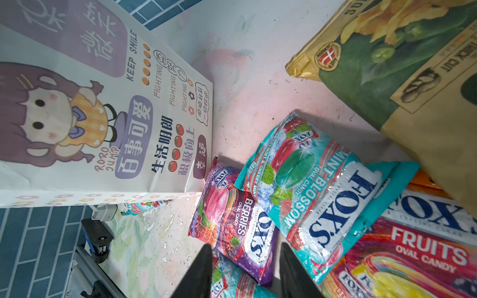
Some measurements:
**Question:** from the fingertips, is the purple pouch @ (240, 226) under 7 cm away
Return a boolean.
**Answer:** false

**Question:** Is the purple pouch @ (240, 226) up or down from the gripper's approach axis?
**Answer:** down

